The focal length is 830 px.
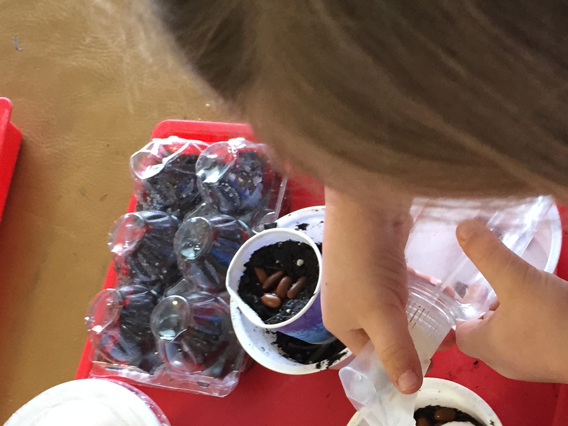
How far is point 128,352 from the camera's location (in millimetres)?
723

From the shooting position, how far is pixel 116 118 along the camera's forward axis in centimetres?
87

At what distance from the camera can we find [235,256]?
2.33ft

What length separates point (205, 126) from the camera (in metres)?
0.81

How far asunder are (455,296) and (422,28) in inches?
17.9

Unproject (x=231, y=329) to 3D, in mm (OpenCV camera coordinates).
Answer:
(-43, 98, 702)

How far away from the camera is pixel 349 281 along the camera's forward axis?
60cm

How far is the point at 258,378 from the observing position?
70cm

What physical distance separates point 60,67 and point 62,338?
0.95 feet

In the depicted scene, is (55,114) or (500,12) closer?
(500,12)

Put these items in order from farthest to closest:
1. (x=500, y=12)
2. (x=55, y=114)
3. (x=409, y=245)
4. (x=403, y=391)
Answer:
(x=55, y=114) → (x=409, y=245) → (x=403, y=391) → (x=500, y=12)

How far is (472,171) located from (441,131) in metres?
0.02

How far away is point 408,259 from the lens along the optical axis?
0.68 m

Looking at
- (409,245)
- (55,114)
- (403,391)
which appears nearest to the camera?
(403,391)

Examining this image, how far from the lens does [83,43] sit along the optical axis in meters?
0.91

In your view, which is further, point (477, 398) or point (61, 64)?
point (61, 64)

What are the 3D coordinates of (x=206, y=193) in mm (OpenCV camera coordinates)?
(-66, -16, 750)

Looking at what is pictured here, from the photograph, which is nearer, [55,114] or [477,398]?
[477,398]

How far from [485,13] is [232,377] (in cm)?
50

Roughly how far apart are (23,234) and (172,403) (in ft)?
0.84

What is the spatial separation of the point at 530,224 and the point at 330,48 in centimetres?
39

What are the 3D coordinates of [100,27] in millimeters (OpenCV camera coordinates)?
(-184, -187, 898)

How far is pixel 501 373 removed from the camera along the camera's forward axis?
1.99ft
